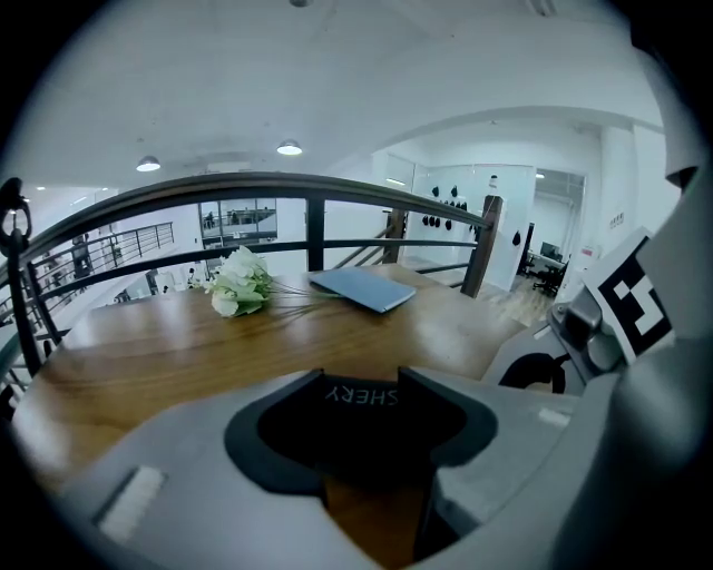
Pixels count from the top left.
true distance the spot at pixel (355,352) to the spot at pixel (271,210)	569.0 cm
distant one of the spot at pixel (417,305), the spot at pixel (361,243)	the spot at pixel (361,243)
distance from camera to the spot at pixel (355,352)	20.4 cm
